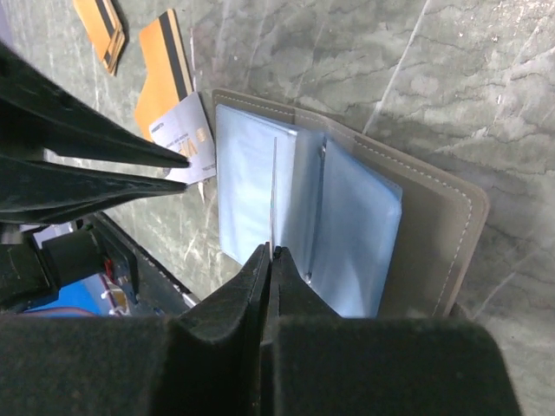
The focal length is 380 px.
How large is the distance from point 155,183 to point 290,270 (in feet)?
0.418

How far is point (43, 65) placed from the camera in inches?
18.99

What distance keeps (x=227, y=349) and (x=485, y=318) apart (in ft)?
0.423

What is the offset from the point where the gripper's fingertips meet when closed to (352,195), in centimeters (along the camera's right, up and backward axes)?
(3.4, 2.3, -1.0)

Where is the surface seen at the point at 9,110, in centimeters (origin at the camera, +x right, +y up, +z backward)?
(-10.5, 3.8, -15.0)

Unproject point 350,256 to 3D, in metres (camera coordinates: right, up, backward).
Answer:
(0.032, -0.021, -0.164)

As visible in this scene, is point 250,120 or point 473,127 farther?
point 250,120

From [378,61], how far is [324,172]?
0.174ft

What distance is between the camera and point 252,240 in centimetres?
21.1

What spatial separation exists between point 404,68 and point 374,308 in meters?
0.099

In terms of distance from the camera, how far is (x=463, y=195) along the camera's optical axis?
0.433 feet

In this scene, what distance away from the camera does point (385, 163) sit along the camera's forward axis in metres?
0.152

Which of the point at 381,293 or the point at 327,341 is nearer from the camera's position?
the point at 327,341

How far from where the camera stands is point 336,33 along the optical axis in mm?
152

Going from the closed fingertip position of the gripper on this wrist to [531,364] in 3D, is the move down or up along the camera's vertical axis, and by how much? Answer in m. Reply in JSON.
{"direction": "down", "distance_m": 0.038}

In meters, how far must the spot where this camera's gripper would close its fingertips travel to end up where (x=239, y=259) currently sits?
0.083

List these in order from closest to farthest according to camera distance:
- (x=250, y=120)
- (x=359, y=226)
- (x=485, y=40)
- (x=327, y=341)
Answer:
1. (x=327, y=341)
2. (x=485, y=40)
3. (x=359, y=226)
4. (x=250, y=120)

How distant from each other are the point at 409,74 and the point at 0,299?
0.440 m

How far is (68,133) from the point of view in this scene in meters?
0.173

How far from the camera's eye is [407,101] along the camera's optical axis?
0.138m

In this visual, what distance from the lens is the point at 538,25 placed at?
10.3 centimetres

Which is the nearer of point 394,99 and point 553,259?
point 553,259

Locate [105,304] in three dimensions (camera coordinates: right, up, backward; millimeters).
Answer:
(-271, -152, -599)

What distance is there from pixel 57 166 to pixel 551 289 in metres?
0.197

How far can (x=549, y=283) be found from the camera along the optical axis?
0.120 metres

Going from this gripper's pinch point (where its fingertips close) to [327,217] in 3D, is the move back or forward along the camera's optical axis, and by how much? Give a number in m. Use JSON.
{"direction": "forward", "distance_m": 0.025}

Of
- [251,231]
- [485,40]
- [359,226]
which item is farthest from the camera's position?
[251,231]
